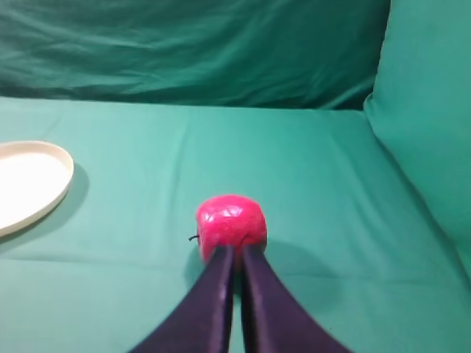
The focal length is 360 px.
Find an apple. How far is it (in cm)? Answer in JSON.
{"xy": [229, 227], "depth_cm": 34.2}
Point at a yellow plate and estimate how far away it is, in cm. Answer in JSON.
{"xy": [29, 184], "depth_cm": 48.9}
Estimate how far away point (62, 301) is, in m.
0.361
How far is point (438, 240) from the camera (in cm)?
41.9
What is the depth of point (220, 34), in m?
0.628
